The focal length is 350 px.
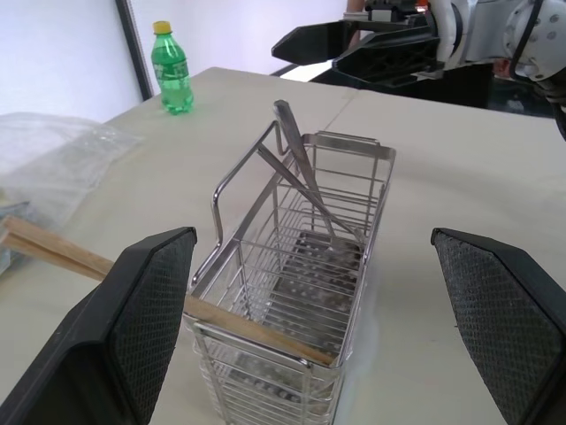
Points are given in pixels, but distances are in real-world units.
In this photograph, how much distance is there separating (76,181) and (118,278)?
0.485 m

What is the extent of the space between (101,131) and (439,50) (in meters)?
0.511

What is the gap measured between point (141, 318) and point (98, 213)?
1.432 ft

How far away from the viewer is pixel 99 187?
496 mm

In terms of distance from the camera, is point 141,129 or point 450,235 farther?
point 141,129

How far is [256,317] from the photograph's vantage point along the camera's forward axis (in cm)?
31.6

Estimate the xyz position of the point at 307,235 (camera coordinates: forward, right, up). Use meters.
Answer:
(0.389, 0.027, -0.024)

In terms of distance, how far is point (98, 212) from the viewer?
1.484 feet

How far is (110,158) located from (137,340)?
1.745 feet

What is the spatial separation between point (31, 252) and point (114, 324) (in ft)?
0.338

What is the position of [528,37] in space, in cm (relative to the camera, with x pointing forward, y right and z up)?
(26.5, 18.8, 13.6)

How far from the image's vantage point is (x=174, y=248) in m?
0.086

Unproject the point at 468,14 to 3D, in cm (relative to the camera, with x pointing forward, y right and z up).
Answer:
(25.8, 13.8, 14.9)

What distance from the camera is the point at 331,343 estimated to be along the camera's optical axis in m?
0.296

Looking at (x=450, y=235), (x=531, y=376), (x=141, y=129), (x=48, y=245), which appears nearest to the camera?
(x=531, y=376)

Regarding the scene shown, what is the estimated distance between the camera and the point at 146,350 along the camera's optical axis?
6.9cm

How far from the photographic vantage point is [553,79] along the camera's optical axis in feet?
0.925

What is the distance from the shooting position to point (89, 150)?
0.524 metres

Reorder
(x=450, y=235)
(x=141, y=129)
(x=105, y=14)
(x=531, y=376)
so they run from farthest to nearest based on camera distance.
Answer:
(x=105, y=14), (x=141, y=129), (x=450, y=235), (x=531, y=376)

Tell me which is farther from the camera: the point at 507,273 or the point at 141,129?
the point at 141,129

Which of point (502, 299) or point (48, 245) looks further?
point (48, 245)

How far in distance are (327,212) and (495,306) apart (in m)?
0.229

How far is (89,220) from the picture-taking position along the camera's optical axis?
17.32 inches
